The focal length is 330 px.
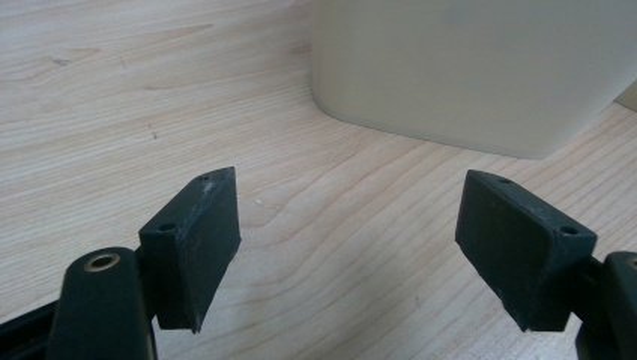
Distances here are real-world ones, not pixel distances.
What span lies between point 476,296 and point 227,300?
0.304 ft

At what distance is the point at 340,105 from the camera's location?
167mm

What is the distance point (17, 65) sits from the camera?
7.31 inches

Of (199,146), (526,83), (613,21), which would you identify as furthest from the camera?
(199,146)

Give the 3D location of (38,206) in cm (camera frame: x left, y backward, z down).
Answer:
(11.6, -13.4, 1.1)

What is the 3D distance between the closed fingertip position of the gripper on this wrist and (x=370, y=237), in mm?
29

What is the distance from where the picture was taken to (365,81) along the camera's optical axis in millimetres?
151

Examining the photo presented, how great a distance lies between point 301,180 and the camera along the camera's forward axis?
0.15 meters

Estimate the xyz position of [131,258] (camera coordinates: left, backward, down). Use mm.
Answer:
(36, -62, 15)

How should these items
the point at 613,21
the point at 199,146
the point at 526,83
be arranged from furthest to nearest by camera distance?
the point at 199,146 > the point at 526,83 > the point at 613,21

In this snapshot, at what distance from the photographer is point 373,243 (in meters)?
0.13

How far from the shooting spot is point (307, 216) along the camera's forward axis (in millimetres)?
139

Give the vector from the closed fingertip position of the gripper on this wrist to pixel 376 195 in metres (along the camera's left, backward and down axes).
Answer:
(-0.016, -0.034, -0.001)

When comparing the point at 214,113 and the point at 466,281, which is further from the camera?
the point at 214,113

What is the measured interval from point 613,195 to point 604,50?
0.250ft

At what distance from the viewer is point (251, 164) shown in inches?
6.05

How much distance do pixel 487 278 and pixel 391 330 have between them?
4.4 centimetres

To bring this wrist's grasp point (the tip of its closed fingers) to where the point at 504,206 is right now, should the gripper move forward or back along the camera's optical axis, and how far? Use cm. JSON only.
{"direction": "back", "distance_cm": 3.6}

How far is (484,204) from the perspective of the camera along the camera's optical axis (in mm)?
85

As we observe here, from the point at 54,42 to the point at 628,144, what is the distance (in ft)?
1.12

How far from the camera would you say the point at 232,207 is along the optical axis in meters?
0.09

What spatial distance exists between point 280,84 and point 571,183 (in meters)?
0.16

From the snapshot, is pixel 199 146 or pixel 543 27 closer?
pixel 543 27

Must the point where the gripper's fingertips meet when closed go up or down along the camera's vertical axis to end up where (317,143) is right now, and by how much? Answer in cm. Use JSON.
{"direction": "up", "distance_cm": 2.6}

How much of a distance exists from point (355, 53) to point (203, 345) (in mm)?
127

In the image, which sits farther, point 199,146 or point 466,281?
point 199,146

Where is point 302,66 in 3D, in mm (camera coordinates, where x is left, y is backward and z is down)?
(10, -202, -70)
